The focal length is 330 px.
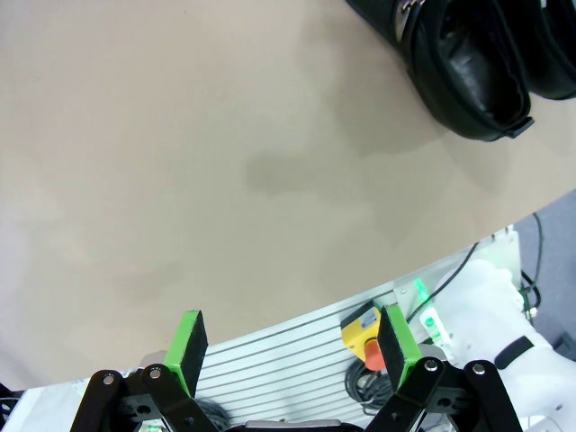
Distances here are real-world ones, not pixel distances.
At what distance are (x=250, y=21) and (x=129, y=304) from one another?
1.130ft

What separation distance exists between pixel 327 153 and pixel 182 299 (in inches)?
9.07

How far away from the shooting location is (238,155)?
29.4cm

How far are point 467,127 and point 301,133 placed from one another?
5.62 inches

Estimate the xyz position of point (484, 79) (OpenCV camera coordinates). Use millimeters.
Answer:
(159, -116, 212)

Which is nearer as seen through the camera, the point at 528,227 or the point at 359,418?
the point at 359,418

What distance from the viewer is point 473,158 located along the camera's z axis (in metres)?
0.291

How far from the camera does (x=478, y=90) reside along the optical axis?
0.219m

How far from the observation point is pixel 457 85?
0.190 m

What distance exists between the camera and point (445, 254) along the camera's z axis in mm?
336

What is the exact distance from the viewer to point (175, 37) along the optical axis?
248 mm

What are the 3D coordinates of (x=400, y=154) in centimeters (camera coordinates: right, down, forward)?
(10.7, -6.5, 29.2)

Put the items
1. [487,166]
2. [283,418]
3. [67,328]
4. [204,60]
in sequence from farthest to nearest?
[283,418], [67,328], [487,166], [204,60]

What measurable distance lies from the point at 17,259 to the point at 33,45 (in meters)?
0.287

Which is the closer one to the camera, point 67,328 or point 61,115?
point 61,115

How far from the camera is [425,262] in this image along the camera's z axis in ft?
1.116

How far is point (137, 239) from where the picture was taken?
32.9cm
